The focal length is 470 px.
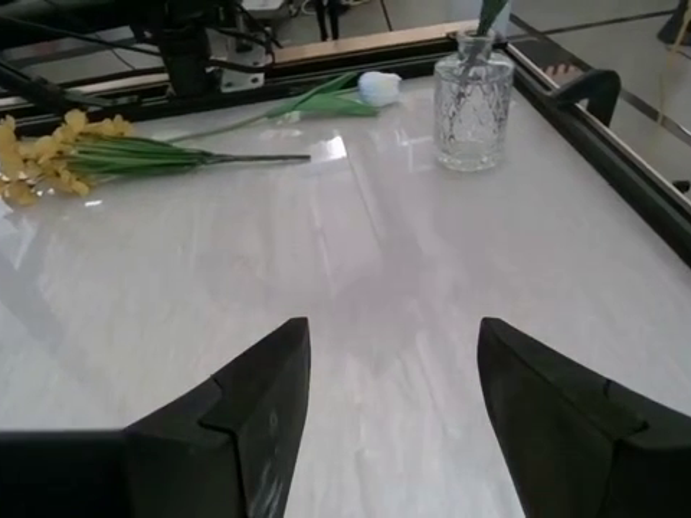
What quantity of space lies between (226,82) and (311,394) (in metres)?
0.427

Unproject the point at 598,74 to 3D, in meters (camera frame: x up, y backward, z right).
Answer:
(0.179, -0.445, 0.245)

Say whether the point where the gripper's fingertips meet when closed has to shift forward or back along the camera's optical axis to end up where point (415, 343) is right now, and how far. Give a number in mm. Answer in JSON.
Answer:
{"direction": "forward", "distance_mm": 180}

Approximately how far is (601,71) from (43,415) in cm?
53.7

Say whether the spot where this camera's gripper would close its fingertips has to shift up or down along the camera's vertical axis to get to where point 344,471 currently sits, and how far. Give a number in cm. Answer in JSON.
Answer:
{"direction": "down", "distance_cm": 9.0}

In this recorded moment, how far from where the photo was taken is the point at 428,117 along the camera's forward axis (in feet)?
1.621

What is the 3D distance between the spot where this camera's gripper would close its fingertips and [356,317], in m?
0.201

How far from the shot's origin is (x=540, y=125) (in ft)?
1.506

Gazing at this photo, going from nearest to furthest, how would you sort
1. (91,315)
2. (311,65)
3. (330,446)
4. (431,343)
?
(330,446) < (431,343) < (91,315) < (311,65)

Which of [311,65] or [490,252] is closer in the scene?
[490,252]

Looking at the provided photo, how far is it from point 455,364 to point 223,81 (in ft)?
1.477

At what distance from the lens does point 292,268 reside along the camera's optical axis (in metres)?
0.348

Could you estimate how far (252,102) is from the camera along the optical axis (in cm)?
55.8

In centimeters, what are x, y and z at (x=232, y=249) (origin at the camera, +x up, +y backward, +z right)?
(0.7, -37.1, -8.9)

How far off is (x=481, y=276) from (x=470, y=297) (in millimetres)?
21

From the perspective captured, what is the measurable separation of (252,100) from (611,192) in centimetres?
39.7

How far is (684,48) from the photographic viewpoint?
2.586 m

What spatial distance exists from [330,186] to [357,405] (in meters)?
0.217

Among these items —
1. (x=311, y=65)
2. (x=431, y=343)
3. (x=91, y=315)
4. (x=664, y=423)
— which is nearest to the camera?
(x=664, y=423)

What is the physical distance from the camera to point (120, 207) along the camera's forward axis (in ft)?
1.414

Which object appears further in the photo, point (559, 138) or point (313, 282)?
point (559, 138)

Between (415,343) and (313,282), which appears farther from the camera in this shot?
(313,282)

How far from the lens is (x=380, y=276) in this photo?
0.333m

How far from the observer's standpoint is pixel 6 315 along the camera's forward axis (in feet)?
1.129

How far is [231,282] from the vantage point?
34.4 centimetres

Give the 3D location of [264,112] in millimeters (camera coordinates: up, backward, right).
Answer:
(169, -540, -94)

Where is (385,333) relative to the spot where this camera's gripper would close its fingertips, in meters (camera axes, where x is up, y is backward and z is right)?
(-0.028, -0.188, 0.013)
